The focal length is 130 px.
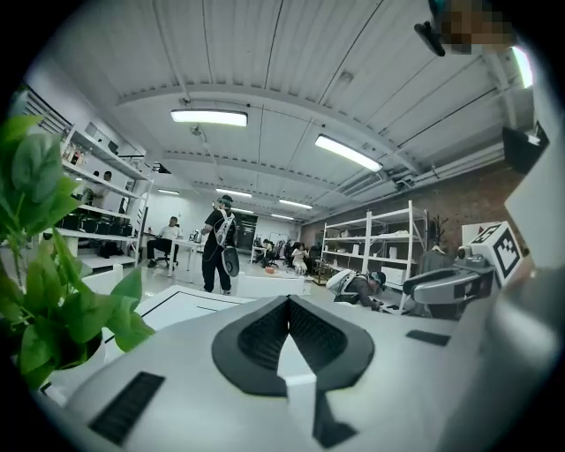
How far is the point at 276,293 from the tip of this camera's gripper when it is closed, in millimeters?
632

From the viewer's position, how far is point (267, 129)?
1.96m

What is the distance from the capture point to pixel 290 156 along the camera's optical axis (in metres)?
2.66

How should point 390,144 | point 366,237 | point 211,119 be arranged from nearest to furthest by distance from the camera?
1. point 211,119
2. point 390,144
3. point 366,237

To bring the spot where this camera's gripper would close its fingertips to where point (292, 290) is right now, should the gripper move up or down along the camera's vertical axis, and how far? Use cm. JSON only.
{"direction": "down", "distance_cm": 29.2}

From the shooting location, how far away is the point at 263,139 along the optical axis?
220.9 cm

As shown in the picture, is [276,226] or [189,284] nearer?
[189,284]

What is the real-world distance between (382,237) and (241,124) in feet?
9.87

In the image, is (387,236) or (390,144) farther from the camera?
(387,236)

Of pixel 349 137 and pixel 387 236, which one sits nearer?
pixel 349 137

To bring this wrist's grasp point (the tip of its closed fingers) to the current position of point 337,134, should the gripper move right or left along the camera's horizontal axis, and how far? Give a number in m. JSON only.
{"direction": "right", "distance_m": 0.849}

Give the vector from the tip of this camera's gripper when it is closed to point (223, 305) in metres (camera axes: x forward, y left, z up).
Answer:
(0.300, 0.226, -0.216)

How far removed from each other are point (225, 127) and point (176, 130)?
1178mm

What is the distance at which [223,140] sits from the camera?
2.30 meters

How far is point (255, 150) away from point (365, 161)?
7.049 ft

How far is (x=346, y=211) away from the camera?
426.5cm

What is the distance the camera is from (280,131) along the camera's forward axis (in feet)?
6.54

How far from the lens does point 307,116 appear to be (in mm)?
1593

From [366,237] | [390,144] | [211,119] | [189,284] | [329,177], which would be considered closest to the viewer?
[211,119]

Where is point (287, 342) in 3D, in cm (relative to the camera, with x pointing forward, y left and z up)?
(28.1, -0.5, -29.1)

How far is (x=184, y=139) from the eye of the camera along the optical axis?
221.9 centimetres

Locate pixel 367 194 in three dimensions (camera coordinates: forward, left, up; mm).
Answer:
(3057, -2123, 894)

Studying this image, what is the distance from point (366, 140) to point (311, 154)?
1.15 m

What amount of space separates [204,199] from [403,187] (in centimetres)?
610.6

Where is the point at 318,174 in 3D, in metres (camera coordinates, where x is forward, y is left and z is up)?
(3.161, -0.830, 1.387)

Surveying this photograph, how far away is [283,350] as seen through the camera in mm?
246

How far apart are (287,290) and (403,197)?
330.4cm
